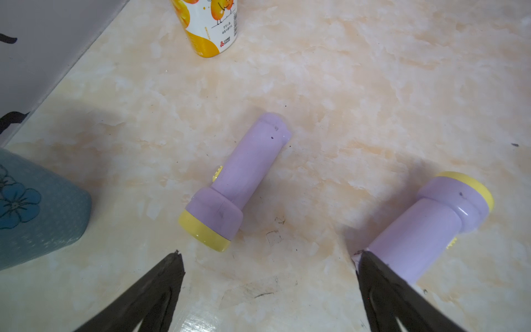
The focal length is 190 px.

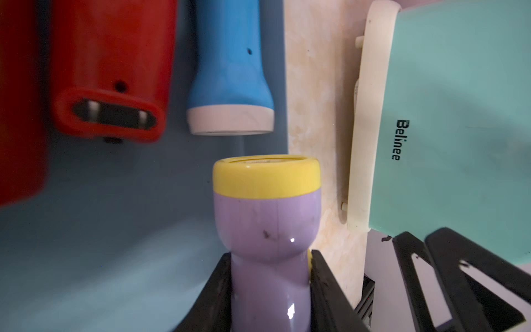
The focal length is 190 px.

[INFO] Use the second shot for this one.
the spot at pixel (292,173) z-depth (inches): 2.6
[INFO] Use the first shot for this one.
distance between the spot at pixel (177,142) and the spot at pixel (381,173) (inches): 8.7
